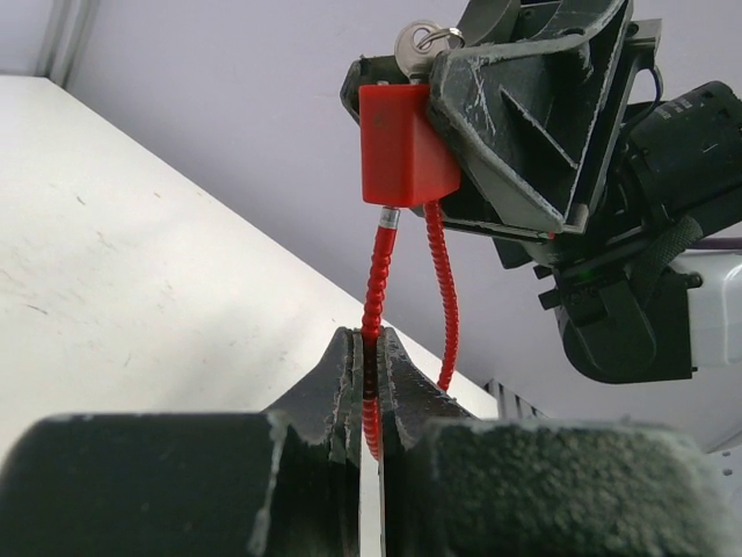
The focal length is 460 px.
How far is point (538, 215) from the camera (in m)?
0.151
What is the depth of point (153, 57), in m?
0.574
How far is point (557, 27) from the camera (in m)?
0.162
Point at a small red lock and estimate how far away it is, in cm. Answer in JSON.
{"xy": [410, 168], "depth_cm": 11.6}
